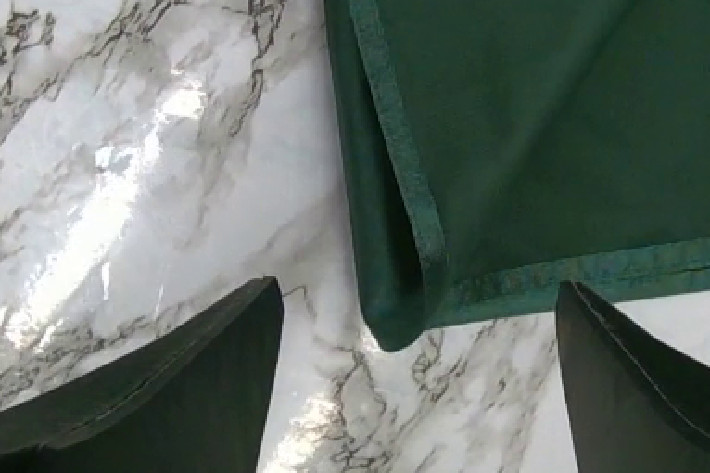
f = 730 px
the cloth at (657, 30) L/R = right
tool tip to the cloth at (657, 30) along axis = 11.3 centimeters
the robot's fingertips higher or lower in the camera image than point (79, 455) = higher
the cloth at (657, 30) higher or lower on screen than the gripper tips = higher
